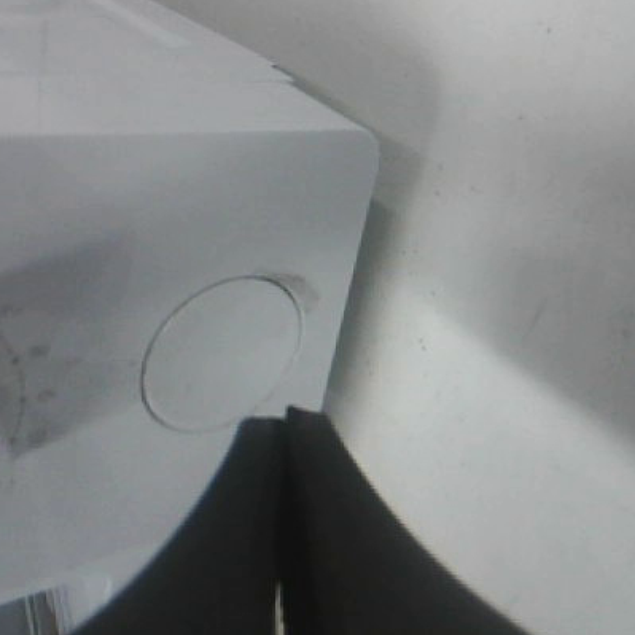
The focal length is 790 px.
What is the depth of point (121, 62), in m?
0.162
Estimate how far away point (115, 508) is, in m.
0.160
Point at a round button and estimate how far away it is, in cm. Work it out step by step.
Pixel: (222, 354)
Endpoints: (157, 417), (283, 291)
Size in the image = sqrt((283 - 157)^2 + (417 - 291)^2) = 178 px
Physical size: about 3.4 cm
Depth = focal length * physical size / size in the image = 790 * 3.4 / 178 = 15.1 cm
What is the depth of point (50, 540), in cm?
15.5
